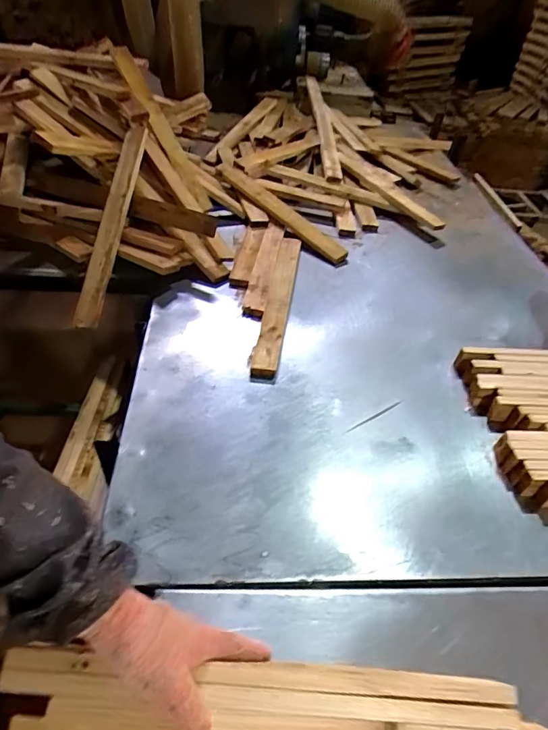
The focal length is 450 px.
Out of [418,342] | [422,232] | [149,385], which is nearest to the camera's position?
[149,385]

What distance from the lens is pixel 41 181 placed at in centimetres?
115.0

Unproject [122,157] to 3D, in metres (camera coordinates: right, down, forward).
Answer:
(-0.360, -0.494, 1.069)

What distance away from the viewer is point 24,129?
1.108 meters

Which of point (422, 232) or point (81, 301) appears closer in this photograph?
point (81, 301)

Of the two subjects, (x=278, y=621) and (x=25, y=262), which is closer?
(x=278, y=621)

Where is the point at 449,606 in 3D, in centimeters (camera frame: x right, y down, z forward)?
(22.0, 30.3, 56.3)

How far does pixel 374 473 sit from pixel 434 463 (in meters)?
0.102

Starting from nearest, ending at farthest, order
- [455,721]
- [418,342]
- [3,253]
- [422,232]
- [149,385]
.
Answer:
[455,721], [149,385], [418,342], [3,253], [422,232]

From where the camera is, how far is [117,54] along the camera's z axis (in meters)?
1.197

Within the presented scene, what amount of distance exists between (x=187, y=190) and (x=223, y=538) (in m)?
0.846

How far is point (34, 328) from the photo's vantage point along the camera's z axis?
1971 millimetres

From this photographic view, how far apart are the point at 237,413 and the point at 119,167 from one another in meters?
0.698

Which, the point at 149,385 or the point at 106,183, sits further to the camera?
the point at 106,183

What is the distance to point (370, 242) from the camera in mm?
1224

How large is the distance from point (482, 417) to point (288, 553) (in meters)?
0.431

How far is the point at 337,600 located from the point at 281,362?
0.413 meters

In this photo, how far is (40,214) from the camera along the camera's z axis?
104.7cm

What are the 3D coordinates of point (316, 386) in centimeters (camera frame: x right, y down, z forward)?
(7.6, 3.9, 81.5)

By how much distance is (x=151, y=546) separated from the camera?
0.580m

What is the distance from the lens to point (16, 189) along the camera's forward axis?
1107 mm

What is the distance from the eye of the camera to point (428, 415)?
0.795 m

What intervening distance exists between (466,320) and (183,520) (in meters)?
0.759
